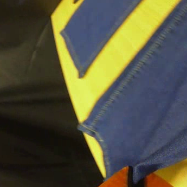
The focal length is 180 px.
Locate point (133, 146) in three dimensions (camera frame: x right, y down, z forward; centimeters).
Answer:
(4.7, 7.4, 20.2)

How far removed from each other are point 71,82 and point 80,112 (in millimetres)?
84

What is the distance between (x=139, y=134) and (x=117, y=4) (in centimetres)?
25.9

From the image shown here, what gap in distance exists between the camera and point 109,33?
284mm

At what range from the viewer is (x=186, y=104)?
0.496ft

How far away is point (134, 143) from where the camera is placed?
0.200 metres

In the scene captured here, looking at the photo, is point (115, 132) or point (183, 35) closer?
point (183, 35)

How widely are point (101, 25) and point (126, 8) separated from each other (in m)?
0.065

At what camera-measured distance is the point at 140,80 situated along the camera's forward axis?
211 mm

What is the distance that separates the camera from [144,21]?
0.743ft

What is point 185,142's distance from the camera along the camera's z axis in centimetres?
14.3

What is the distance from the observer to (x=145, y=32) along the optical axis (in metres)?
0.222

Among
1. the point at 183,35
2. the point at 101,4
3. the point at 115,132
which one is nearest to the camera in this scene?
the point at 183,35

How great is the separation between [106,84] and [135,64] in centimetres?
6.6

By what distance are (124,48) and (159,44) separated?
0.066 metres

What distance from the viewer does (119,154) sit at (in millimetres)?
218

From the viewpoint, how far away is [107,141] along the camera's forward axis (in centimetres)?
24.1

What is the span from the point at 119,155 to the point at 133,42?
0.182m

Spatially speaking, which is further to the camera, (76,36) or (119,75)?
(76,36)

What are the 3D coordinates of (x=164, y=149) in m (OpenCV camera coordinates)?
(0.071, 0.067, 0.161)

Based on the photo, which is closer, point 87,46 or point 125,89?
point 125,89

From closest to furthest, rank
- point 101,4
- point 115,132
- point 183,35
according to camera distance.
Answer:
1. point 183,35
2. point 115,132
3. point 101,4

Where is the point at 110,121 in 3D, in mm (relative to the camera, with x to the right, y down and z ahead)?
(24, 45, 243)
